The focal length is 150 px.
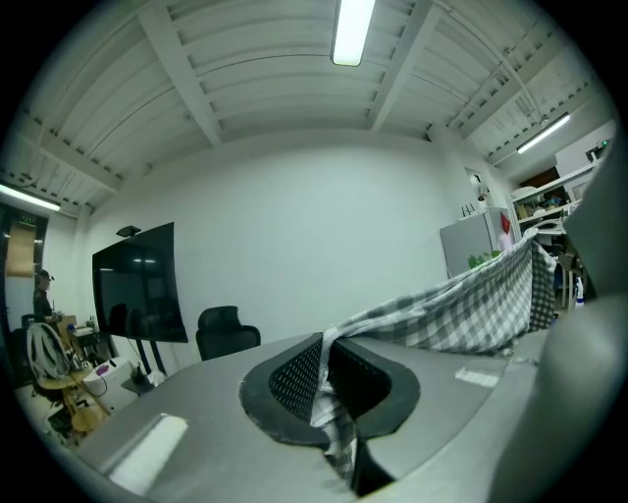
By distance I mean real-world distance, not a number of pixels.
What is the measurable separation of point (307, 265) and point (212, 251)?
765 mm

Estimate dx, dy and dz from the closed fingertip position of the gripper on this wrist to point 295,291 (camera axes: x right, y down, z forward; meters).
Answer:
(-0.162, 0.215, 0.926)

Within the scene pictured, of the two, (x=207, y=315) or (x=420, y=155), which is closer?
(x=207, y=315)

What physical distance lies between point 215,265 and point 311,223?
2.683 feet

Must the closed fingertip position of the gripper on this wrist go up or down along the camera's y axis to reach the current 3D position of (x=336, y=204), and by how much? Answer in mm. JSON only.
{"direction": "up", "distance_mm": 448}

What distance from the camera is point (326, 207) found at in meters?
1.134

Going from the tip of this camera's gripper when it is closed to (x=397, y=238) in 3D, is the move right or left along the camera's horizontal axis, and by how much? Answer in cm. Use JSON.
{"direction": "right", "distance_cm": 67.1}

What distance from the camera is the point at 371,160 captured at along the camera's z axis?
4.060 feet

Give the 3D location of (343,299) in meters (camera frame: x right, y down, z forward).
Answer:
(0.197, 0.334, 1.054)

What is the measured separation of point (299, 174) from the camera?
115.7 centimetres

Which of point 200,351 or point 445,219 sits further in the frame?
point 445,219

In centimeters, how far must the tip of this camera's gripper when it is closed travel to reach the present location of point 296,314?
99.5

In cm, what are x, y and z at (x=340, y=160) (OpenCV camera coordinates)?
(21.7, -85.3, 120.8)

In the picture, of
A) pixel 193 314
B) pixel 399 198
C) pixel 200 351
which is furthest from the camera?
pixel 399 198

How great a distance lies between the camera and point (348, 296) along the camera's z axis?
1059 millimetres

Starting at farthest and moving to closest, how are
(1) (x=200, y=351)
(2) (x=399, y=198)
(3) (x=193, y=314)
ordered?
1. (2) (x=399, y=198)
2. (3) (x=193, y=314)
3. (1) (x=200, y=351)

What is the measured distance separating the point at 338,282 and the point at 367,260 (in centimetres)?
28.5

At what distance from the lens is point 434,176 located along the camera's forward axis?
129.4cm

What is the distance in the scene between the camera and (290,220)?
109.9cm

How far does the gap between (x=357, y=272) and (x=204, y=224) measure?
51.16 inches

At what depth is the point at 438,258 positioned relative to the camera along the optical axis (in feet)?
3.808

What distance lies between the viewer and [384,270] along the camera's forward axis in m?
1.105

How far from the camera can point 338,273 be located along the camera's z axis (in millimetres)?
1075

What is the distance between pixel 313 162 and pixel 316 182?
21.4cm

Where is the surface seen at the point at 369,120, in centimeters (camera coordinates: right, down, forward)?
(57.8, -148.3, 125.5)

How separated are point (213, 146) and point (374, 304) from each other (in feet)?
6.986

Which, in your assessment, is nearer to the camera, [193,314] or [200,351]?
[200,351]
